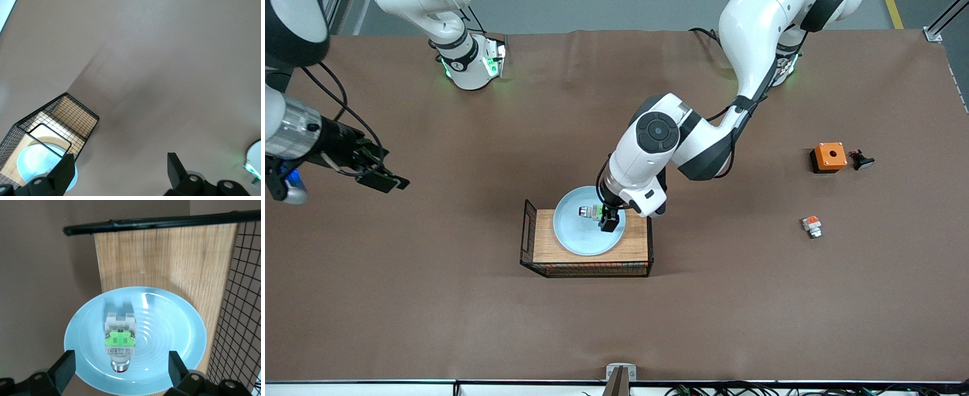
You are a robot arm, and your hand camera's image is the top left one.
- Compare the depth of the point at (x=173, y=129) and the rack at (x=49, y=126); which is closer to the camera?
Options: the point at (x=173, y=129) | the rack at (x=49, y=126)
- the rack at (x=49, y=126)
- Compare the depth of the point at (x=110, y=190) and the point at (x=218, y=78); which is closer to the camera?
Options: the point at (x=110, y=190) | the point at (x=218, y=78)
- the point at (x=218, y=78)
- Compare the depth of the point at (x=187, y=100) and the plate at (x=35, y=161); which is closer to the camera?
Options: the point at (x=187, y=100) | the plate at (x=35, y=161)
- the plate at (x=35, y=161)
